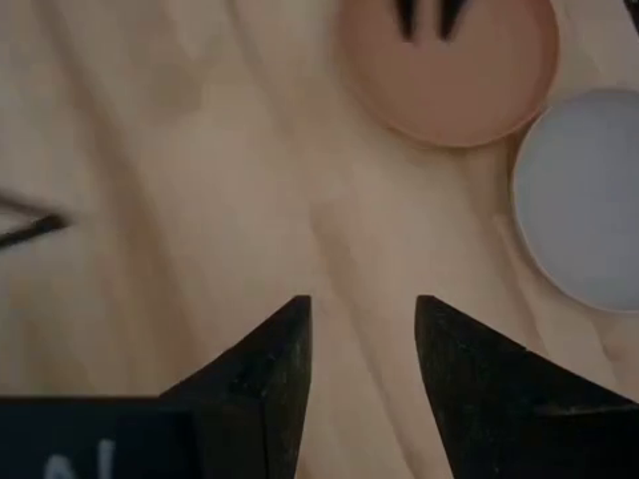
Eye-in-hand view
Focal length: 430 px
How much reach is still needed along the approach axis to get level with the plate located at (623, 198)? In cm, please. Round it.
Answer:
The plate located at (623, 198): 27 cm.
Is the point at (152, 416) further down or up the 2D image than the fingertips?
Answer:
The point at (152, 416) is further down in the 2D image.
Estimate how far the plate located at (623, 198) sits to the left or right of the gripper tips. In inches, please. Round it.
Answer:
About 10 in to the right.
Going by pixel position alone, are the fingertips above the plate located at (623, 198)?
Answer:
No.
